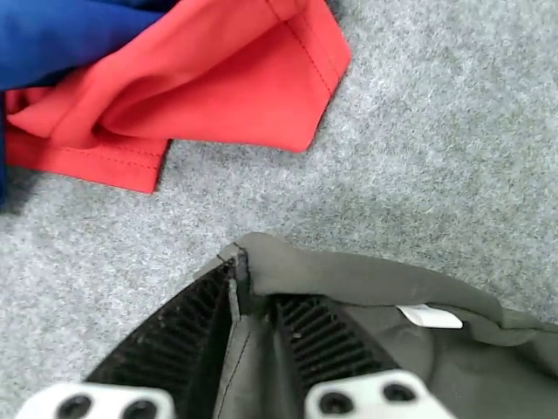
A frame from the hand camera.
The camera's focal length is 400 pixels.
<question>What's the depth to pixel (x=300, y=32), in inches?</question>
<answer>6 inches</answer>
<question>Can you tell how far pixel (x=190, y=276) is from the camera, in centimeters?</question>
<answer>18 centimeters</answer>
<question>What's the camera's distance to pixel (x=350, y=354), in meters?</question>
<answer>0.09 meters</answer>
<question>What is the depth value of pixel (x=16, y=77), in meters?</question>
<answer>0.11 meters</answer>
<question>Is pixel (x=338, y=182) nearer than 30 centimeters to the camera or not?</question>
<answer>Yes</answer>
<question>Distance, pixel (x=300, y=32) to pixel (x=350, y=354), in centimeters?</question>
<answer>12 centimeters</answer>
